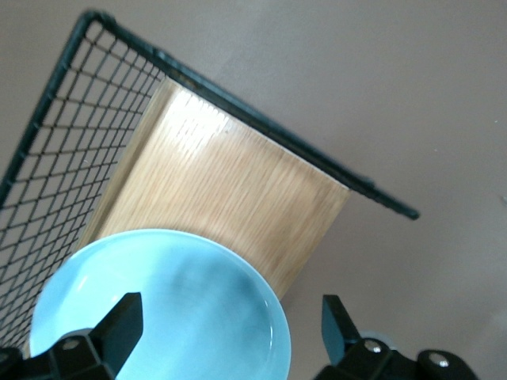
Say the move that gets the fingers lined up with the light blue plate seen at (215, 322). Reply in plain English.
1.8 cm left and 4.5 cm down should do it.
